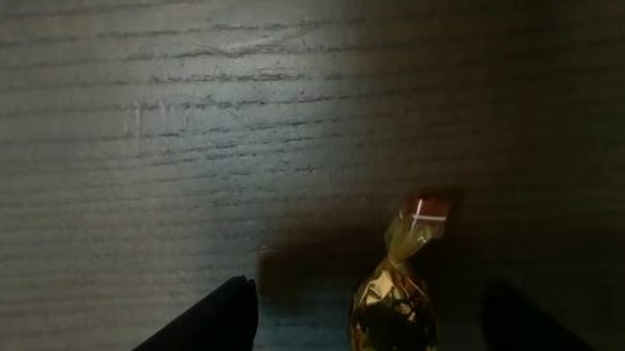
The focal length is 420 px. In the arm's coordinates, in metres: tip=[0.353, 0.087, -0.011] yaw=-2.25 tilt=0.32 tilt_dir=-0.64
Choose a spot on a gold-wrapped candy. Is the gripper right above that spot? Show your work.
Gold-wrapped candy: at (392, 303)
Spot straight below the gripper: (375, 280)
Offset right in the image ≈ 0.004 m
Offset up in the image ≈ 0.000 m
Image right, in the arm's axes = (cos(yaw), sin(yaw)) = (cos(-2.25), sin(-2.25)) = (-0.628, -0.778)
Image up, in the arm's axes = (-sin(yaw), cos(yaw)) = (0.778, -0.628)
Move = offset right * image right + offset up * image up = 0.004 * (-0.628, -0.778) + 0.000 * (0.778, -0.628) = (-0.003, -0.003) m
Target = tip + move = (0.353, 0.087) + (-0.003, -0.003) = (0.350, 0.084) m
Length of the move = sqrt((-0.003)^2 + (-0.003)^2) = 0.004 m
Lined up (within 0.02 m)? 0.004 < 0.02, so yes
